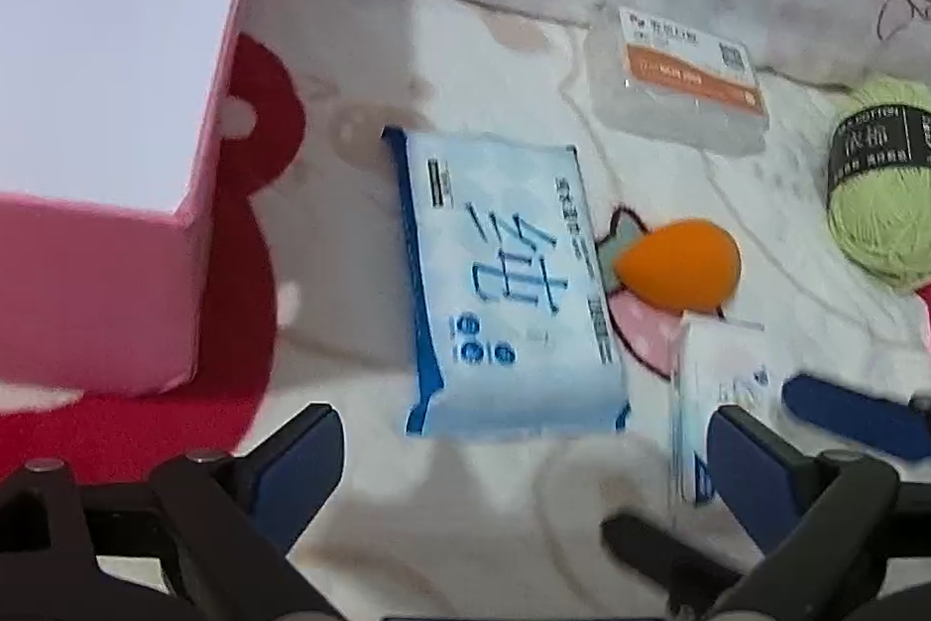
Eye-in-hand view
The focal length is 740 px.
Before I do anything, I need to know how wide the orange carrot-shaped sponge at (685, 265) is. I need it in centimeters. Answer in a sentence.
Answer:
The width of the orange carrot-shaped sponge at (685, 265) is 3.5 cm.
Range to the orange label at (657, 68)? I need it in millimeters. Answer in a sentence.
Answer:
The depth of the orange label at (657, 68) is 334 mm.
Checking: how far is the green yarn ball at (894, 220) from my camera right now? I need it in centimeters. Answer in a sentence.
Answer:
From the viewpoint of this photo, the green yarn ball at (894, 220) is 33.4 cm away.
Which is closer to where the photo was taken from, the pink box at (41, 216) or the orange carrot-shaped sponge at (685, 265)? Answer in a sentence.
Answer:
The pink box at (41, 216) and the orange carrot-shaped sponge at (685, 265) differ in depth, and the closer of them is the pink box.
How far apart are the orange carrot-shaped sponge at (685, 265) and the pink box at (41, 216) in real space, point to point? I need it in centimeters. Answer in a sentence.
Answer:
Taking depth into account, the orange carrot-shaped sponge at (685, 265) and the pink box at (41, 216) are 22.7 cm apart.
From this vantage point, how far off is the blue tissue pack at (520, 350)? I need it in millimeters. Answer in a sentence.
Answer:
Looking through the camera, the blue tissue pack at (520, 350) is about 247 mm away.
